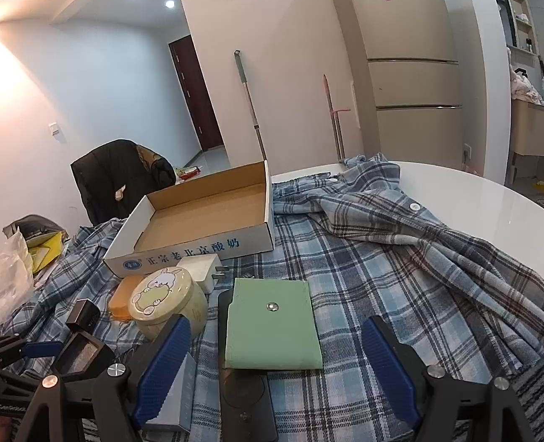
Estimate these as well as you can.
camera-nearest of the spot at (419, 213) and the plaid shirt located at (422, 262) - The plaid shirt located at (422, 262)
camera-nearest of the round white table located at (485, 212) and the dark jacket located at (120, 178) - The round white table
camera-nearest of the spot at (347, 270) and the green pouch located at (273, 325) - The green pouch located at (273, 325)
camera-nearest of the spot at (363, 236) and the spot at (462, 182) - The spot at (363, 236)
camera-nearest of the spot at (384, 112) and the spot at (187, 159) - The spot at (384, 112)
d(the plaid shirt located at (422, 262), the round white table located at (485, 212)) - 17.6 cm
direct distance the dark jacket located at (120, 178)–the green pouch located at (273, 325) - 154.2 cm
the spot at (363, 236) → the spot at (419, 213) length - 7.4 cm
